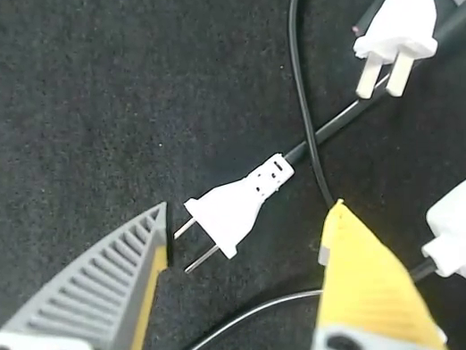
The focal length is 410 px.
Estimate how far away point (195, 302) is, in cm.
15.3
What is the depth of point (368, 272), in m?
0.094
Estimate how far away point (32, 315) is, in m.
0.084
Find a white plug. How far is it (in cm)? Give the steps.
Position in the image: (399, 37)
Opposite edges: (381, 7), (437, 43)
Apparent size = sqrt((437 - 381)**2 + (43 - 7)**2) = 67 px
Real size ~ 2.1 cm
Depth = focal length * real size / apparent size = 410 * 2.1 / 67 = 12.9 cm
